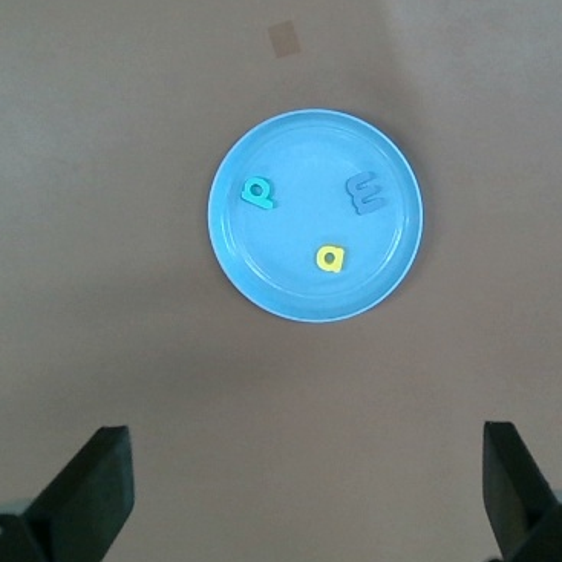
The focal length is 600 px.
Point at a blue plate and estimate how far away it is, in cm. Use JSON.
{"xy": [314, 210], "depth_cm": 56.6}
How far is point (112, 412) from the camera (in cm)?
59.9
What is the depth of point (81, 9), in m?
0.546
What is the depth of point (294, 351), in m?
0.588
